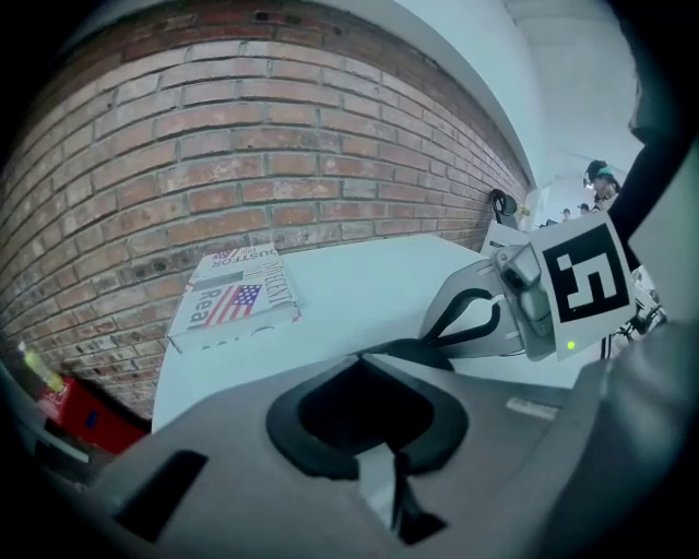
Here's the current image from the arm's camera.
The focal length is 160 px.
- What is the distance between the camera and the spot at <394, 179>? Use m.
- It's 0.472 m away.
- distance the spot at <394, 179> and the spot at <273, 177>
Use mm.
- They're about 359 mm apart.
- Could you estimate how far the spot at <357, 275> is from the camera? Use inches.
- 12.9 in.
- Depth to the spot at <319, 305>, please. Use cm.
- It's 24.5 cm away.
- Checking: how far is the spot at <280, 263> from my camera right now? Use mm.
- It's roughly 279 mm from the lens.
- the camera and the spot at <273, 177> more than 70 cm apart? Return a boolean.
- false
